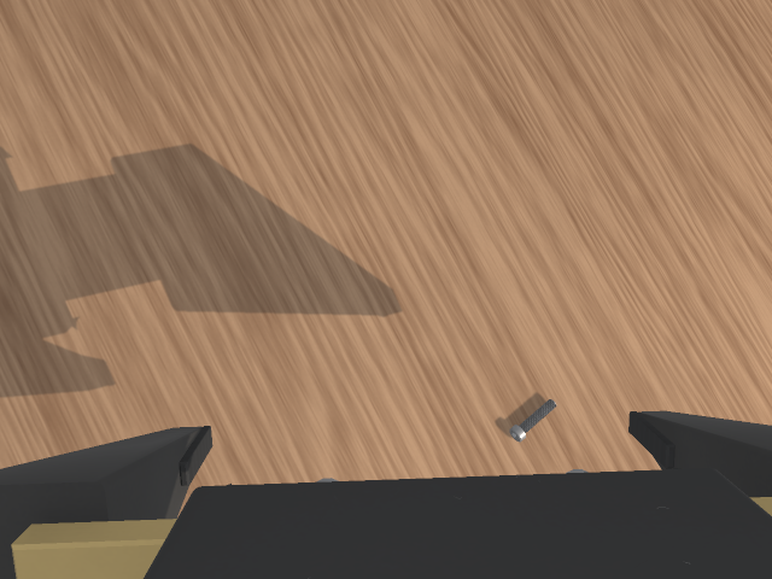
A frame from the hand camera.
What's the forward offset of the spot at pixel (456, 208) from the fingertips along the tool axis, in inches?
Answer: 2.4in
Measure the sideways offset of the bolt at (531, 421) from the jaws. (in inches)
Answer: right: 1.4in
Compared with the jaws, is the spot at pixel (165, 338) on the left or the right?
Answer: left
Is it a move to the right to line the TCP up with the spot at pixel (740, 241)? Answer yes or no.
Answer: yes
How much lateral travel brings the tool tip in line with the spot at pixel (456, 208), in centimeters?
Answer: right: 1.6cm
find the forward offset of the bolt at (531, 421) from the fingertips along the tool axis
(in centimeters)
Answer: 3.6cm
